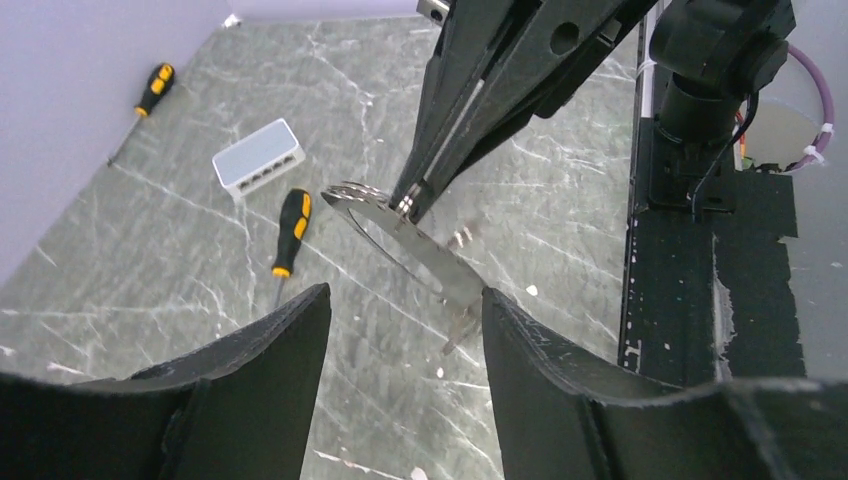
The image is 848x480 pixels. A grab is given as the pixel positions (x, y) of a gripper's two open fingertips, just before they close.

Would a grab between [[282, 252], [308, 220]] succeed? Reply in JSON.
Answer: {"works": false, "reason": "too_narrow"}

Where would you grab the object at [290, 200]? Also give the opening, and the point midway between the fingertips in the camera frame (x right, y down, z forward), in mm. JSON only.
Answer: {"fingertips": [[268, 230], [331, 214]], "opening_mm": 73, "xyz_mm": [-134, -22, 470]}

